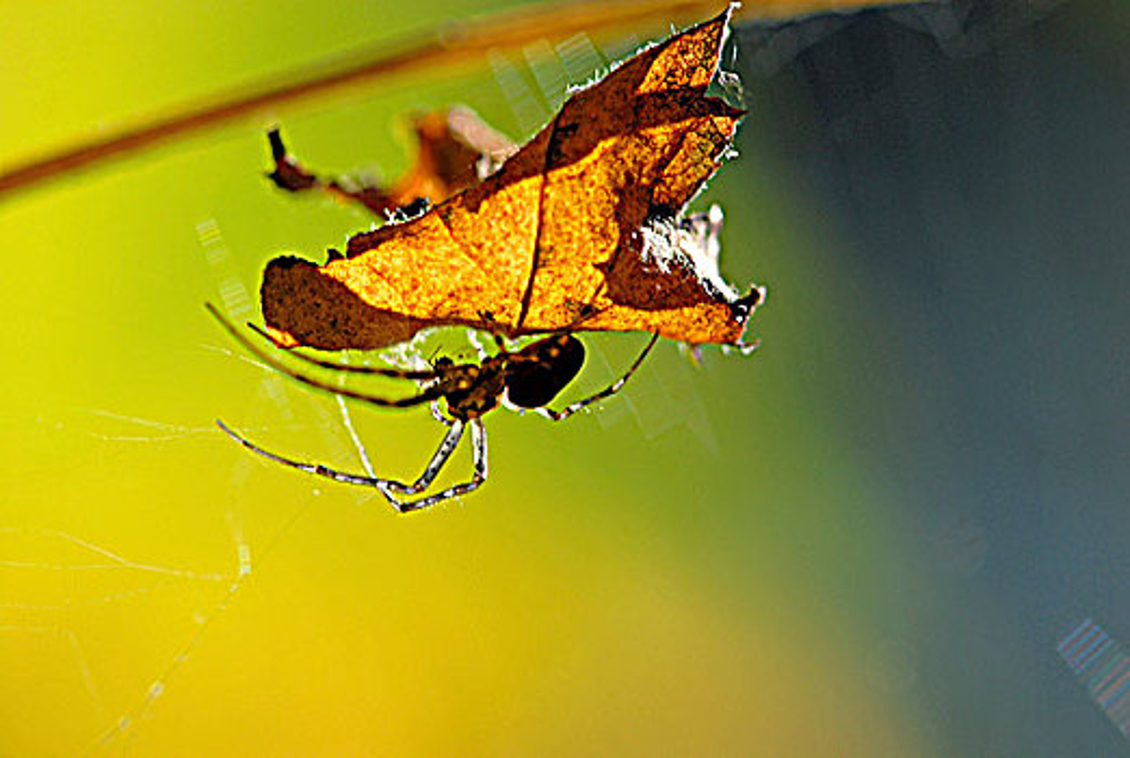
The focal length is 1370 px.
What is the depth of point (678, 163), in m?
0.064
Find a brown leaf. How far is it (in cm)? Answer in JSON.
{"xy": [553, 228], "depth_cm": 6.3}
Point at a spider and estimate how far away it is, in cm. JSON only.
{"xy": [462, 403], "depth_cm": 7.1}
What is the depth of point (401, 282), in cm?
6.4
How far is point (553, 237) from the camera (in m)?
0.063
